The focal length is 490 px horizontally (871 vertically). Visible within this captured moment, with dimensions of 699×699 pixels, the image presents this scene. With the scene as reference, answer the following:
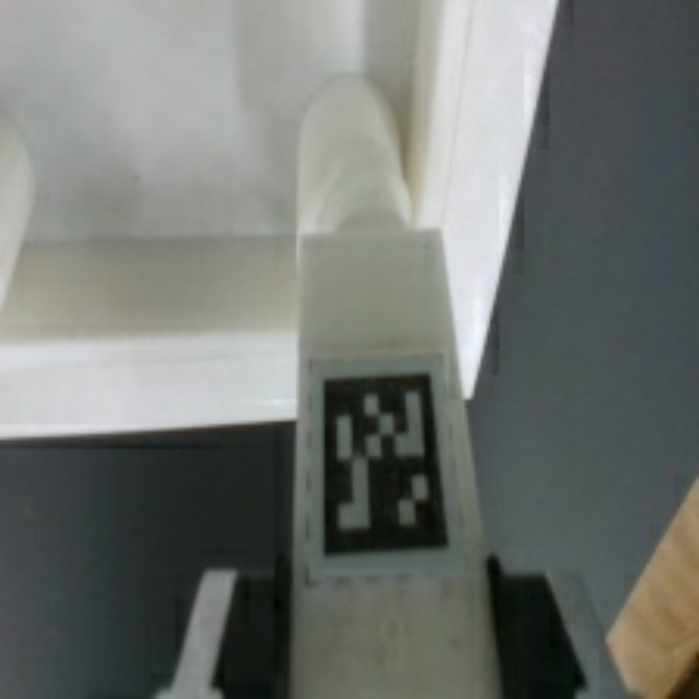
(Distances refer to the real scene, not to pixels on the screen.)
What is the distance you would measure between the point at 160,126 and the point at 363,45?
0.06m

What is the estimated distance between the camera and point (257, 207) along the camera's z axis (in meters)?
0.17

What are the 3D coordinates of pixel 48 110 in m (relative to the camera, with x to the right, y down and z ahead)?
(-0.090, -0.039, 0.146)

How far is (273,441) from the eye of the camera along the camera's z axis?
22.8 cm

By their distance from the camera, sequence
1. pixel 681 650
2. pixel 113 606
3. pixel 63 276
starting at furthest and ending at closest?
pixel 681 650
pixel 113 606
pixel 63 276

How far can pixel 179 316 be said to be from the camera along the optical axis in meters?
0.16

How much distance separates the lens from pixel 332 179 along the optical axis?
114 mm

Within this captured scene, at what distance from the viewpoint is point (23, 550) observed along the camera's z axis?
0.815 feet

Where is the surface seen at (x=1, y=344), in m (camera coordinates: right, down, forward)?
(-0.107, 0.000, 0.150)

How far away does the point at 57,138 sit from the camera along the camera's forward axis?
0.492 feet

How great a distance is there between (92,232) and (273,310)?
6.3 cm

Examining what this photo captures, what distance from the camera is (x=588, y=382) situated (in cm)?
22.9

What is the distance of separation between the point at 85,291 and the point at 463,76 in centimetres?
12.2

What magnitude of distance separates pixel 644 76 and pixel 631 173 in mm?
23

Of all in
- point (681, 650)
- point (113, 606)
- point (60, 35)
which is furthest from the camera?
point (681, 650)

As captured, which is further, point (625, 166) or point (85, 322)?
point (625, 166)

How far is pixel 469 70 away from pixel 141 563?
224 millimetres

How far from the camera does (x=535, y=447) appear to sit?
24.8cm

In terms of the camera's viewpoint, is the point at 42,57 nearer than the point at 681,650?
Yes

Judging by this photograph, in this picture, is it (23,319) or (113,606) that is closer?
(23,319)

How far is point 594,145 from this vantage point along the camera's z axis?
6.78 inches

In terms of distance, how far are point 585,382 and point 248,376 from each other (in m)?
0.16

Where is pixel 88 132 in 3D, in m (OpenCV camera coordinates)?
(-0.080, -0.036, 0.150)
